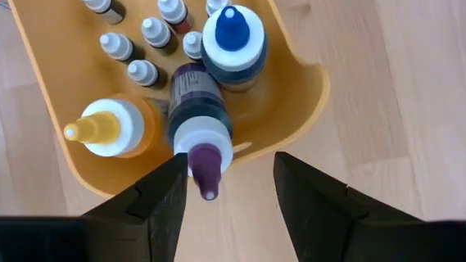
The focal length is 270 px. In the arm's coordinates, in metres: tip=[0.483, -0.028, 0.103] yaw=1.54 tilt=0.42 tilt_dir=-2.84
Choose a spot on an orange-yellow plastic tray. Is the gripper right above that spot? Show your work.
Orange-yellow plastic tray: at (61, 31)
Going straight down, the gripper lands at: (235, 160)
Gap right in the picture ≈ -0.116 m
Gap up in the picture ≈ 0.079 m
Picture right, in the arm's axes = (cos(yaw), sin(yaw)) = (cos(1.54), sin(1.54)) = (0.031, 1.000)
Picture up, in the arm's axes = (-sin(yaw), cos(yaw)) = (-1.000, 0.031)
Move = gap right × picture right + gap up × picture up = -0.116 × (0.031, 1.000) + 0.079 × (-1.000, 0.031) = (-0.083, -0.114) m
New position = tip + move = (0.483, -0.028) + (-0.083, -0.114) = (0.400, -0.142) m
Length of the move = √((-0.083)² + (-0.114)²) = 0.141 m
Lined up (within 0.02 m)? 0.141 ≥ 0.02, so no
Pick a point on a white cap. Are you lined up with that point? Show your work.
White cap: at (142, 72)
Going straight down, the gripper lands at: (235, 160)
Gap right in the picture ≈ -0.065 m
Gap up in the picture ≈ 0.053 m
Picture right, in the arm's axes = (cos(yaw), sin(yaw)) = (cos(1.54), sin(1.54)) = (0.031, 1.000)
Picture up, in the arm's axes = (-sin(yaw), cos(yaw)) = (-1.000, 0.031)
Move = gap right × picture right + gap up × picture up = -0.065 × (0.031, 1.000) + 0.053 × (-1.000, 0.031) = (-0.055, -0.063) m
New position = tip + move = (0.483, -0.028) + (-0.055, -0.063) = (0.428, -0.091) m
Length of the move = √((-0.055)² + (-0.063)²) = 0.084 m
Lined up (within 0.02 m)? 0.084 ≥ 0.02, so no
